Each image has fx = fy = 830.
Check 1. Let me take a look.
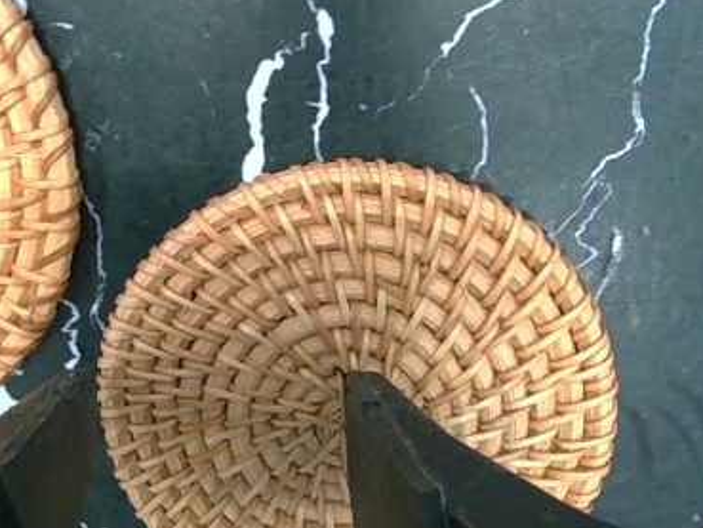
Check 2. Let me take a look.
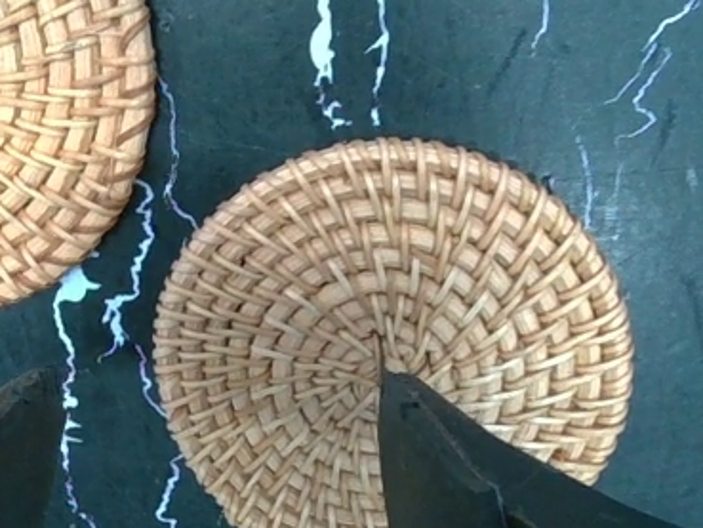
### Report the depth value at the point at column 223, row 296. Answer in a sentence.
It's roughly 15.9 centimetres from the lens.

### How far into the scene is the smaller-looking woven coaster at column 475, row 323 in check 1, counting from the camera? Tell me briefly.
14.8 centimetres.

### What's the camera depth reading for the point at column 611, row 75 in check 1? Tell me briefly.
Around 14.4 centimetres.

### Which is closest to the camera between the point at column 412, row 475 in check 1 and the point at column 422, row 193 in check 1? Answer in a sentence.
The point at column 412, row 475 in check 1 is nearer the lens.

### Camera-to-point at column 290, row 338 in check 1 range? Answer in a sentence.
I'd estimate 14.8 centimetres.

